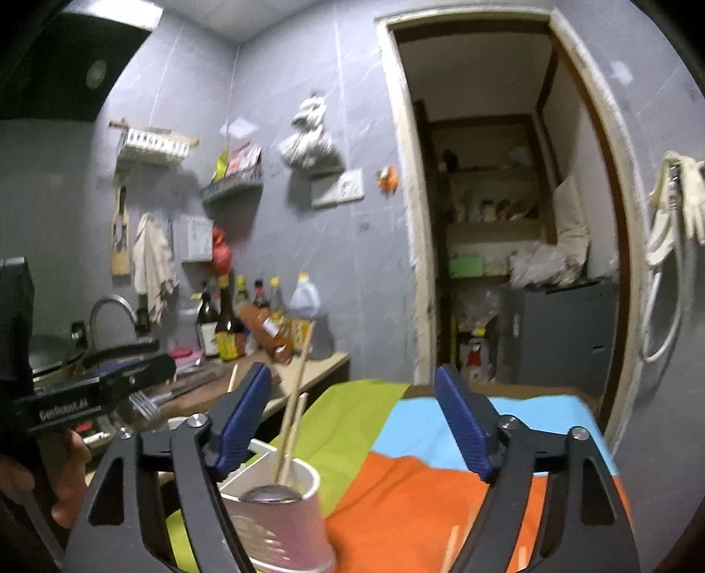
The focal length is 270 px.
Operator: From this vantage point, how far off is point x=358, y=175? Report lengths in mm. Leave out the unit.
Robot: 747
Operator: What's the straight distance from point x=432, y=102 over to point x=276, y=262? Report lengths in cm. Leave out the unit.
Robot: 173.6
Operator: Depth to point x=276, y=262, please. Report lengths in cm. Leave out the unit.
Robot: 91.2
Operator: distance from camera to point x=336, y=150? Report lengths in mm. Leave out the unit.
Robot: 734
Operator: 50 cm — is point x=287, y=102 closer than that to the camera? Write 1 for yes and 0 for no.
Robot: 0
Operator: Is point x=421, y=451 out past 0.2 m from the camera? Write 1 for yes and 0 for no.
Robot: 1
